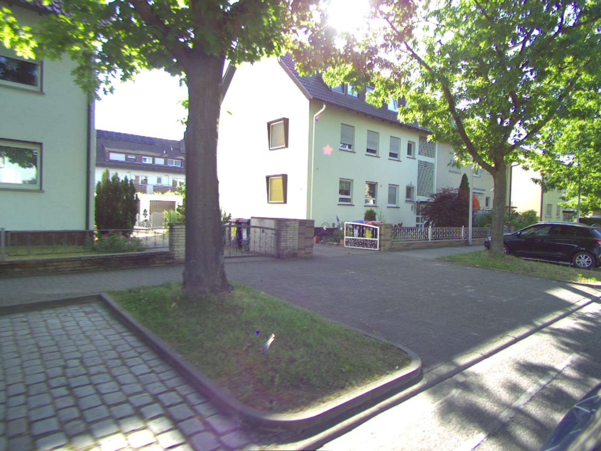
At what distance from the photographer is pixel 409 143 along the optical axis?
931 inches

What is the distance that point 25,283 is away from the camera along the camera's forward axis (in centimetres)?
606

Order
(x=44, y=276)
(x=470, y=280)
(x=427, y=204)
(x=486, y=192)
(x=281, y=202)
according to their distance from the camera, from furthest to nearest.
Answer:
(x=486, y=192)
(x=427, y=204)
(x=281, y=202)
(x=470, y=280)
(x=44, y=276)

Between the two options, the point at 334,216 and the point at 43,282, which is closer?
the point at 43,282

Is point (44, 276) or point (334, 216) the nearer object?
point (44, 276)

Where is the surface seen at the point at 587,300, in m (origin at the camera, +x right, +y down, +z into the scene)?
(5.67, 1.43, 7.60)

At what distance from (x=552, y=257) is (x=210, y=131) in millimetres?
13045

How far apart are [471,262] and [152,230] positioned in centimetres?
935

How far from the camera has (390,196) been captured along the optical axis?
22.9 meters

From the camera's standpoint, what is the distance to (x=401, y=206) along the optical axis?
2316 cm

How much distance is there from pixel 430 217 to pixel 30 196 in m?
18.1

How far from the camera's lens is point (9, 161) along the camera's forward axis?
10637 mm

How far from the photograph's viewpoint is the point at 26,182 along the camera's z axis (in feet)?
35.6

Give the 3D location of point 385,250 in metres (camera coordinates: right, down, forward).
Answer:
(3.12, 0.89, 13.79)

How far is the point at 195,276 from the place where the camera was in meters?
5.53

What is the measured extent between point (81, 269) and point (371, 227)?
33.5ft

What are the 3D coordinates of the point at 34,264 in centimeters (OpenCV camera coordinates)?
(-498, 71, 682)

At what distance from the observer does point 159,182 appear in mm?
53130

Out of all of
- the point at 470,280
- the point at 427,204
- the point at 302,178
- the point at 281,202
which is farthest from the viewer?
the point at 427,204

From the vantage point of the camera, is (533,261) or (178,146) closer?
(533,261)

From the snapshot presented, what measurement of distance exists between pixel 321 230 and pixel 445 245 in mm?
5740

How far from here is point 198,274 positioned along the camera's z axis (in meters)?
5.51

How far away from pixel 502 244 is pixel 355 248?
5049mm
